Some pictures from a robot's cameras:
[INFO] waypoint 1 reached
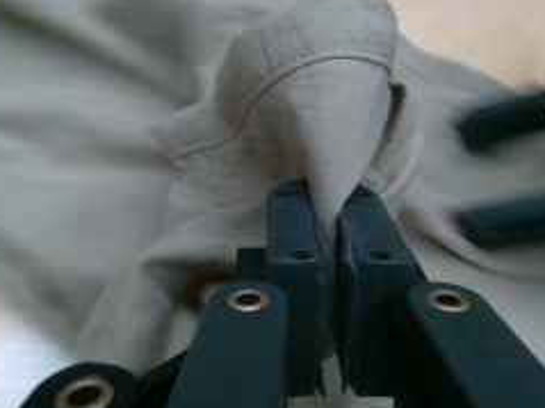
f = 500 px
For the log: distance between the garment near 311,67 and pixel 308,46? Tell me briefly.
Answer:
~6 millimeters
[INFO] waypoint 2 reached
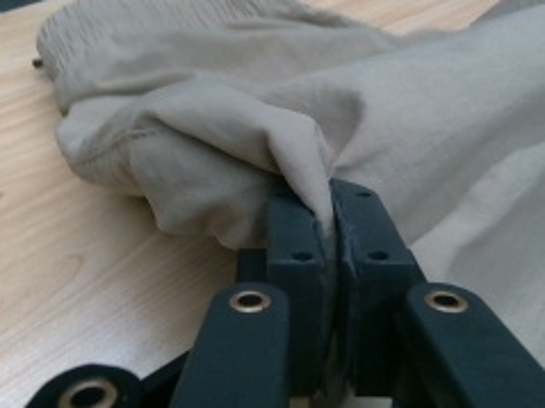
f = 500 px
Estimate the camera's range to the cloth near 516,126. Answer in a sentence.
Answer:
The camera is 139 millimeters from the cloth near 516,126.
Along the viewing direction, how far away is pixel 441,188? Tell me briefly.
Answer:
Around 126 millimeters.
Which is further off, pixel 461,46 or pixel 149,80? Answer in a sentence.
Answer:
That would be pixel 149,80.
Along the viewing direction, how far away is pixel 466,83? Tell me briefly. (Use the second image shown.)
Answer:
Close to 130 millimeters.
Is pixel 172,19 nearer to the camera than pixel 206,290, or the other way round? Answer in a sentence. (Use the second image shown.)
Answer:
It looks like pixel 206,290 is nearer.
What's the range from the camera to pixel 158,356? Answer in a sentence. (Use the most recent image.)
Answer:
I'd say 223 millimeters.
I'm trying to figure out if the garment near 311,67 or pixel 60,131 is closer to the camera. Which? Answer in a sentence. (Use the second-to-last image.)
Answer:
It's the garment near 311,67.
